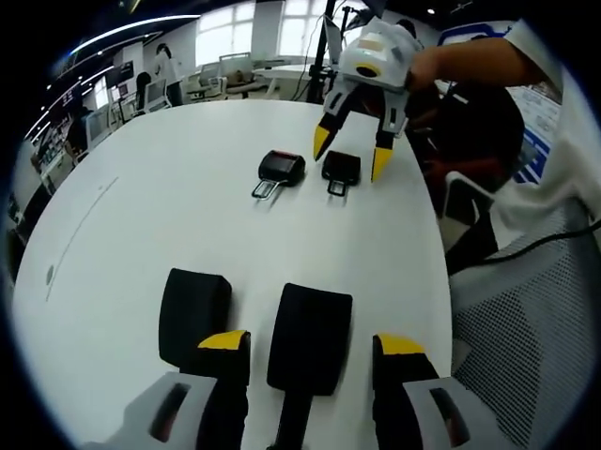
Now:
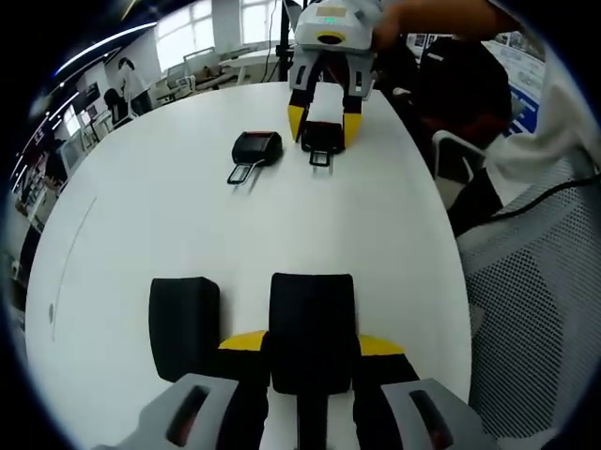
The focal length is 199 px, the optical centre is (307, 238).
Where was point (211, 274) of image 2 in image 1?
[225, 274]
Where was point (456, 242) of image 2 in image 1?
[449, 280]
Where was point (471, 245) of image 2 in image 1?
[462, 284]
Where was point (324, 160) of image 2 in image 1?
[340, 190]
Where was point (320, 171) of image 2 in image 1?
[335, 199]
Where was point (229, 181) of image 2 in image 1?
[253, 194]
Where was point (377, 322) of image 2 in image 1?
[367, 340]
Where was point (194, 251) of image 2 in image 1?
[212, 251]
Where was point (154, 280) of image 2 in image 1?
[173, 270]
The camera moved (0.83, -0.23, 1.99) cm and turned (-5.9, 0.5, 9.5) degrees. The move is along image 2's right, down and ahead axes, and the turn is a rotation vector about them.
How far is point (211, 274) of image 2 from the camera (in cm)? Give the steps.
In image 1: (225, 274)
Lens distortion: too large to triangulate
Estimated depth: about 14.6 cm
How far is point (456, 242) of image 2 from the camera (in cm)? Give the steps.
In image 1: (449, 280)
Lens distortion: too large to triangulate
Estimated depth: about 17.2 cm
